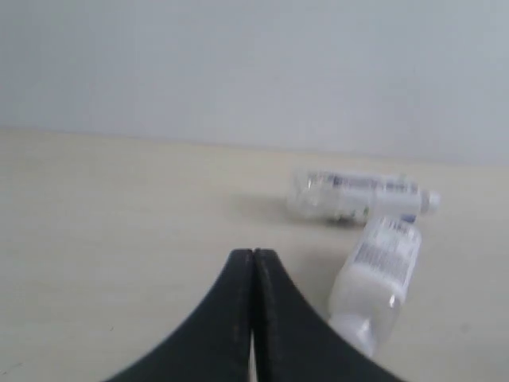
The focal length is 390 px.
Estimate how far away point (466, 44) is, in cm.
65.3
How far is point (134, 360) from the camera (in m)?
0.319
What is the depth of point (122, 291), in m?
0.379
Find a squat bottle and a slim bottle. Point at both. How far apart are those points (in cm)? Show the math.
Squat bottle: at (382, 267), depth ~ 36.3 cm
Slim bottle: at (358, 194), depth ~ 50.4 cm
Difference across the image ~ 6.1 cm
Depth difference = 50.4 - 36.3 = 14.1 cm
Total distance = sqrt(difference across the image**2 + depth difference**2) = sqrt(6.1**2 + 14.1**2) = 15.4 cm
